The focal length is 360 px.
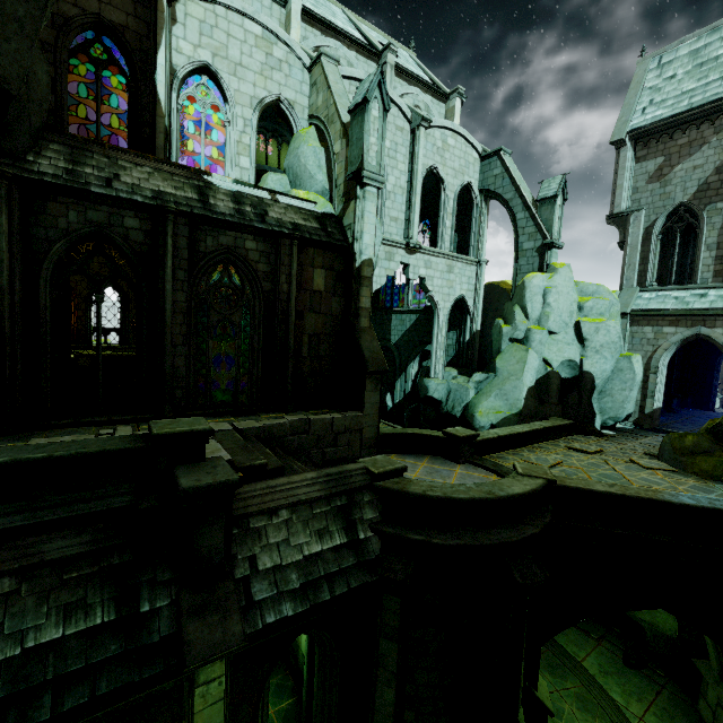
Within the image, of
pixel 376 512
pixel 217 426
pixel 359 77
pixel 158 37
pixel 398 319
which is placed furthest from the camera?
pixel 398 319

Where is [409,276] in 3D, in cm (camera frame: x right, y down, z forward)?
(261, -464, 1966)

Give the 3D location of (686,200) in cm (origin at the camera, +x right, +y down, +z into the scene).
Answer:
(1652, -819, 1839)

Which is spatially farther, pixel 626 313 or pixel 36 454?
pixel 626 313

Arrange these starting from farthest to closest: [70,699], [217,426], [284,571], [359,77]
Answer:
[359,77] → [217,426] → [284,571] → [70,699]

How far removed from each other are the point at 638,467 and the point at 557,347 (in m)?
6.85

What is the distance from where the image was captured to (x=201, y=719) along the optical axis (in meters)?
5.86

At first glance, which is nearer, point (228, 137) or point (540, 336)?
point (228, 137)

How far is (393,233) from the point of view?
19078 mm

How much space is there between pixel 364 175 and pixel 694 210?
17.9 m

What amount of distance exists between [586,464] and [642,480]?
1691mm

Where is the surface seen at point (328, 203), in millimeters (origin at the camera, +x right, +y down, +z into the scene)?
(-1241, -5868, 13461)

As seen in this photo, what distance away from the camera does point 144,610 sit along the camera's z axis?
5.47 meters

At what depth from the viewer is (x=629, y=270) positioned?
2025 cm

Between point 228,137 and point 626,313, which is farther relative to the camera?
point 626,313

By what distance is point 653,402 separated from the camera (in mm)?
18953

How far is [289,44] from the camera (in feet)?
48.8

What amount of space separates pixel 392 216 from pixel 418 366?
39.8 feet

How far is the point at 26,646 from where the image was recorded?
4734mm

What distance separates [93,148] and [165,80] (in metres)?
4.84

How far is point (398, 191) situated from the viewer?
19.0 meters

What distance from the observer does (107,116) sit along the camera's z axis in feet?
72.1

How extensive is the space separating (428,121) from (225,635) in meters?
21.7
